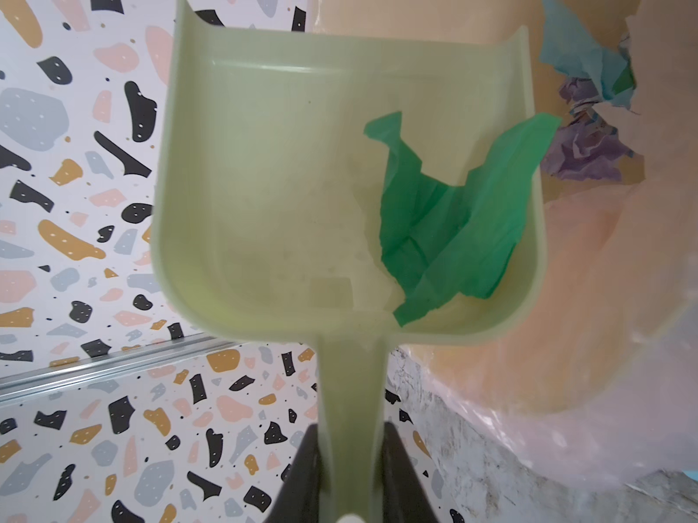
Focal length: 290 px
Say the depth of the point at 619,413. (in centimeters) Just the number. 7.2
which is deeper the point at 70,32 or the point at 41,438 point at 41,438
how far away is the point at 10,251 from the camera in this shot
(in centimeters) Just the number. 36.7
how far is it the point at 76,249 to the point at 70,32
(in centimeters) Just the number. 24.6
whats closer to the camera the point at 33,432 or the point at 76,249 point at 76,249
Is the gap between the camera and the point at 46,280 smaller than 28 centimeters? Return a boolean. false
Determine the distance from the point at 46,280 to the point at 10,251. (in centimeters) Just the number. 5.5
